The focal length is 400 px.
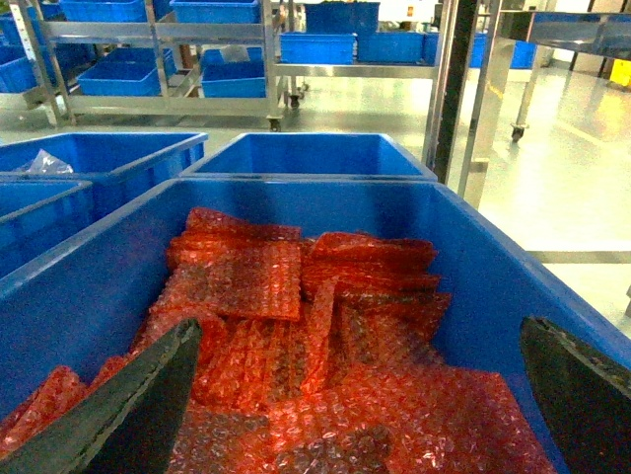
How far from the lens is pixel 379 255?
0.43 meters

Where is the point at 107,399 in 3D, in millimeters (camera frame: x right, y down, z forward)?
(-38, 27, 69)

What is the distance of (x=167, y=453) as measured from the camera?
8.5 centimetres

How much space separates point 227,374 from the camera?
27.5 centimetres

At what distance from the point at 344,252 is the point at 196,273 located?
0.514 ft

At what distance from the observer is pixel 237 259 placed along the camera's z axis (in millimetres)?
423

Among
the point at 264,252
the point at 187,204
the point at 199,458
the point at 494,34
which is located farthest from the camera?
the point at 494,34

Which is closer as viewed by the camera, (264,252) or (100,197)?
(264,252)

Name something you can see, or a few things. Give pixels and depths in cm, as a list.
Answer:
- red bubble wrap (325, 327): 32.6 cm

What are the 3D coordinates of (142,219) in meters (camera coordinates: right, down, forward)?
(-0.179, -0.027, 0.395)

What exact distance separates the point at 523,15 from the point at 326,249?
0.56 metres

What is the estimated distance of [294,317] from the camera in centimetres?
34.8

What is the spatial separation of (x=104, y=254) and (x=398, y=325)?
277mm

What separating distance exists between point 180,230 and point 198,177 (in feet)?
0.25

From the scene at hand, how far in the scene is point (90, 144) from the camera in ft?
3.14

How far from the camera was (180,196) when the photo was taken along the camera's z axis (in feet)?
1.61

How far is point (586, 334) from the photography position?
7.99 inches

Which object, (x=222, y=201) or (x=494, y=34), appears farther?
(x=494, y=34)
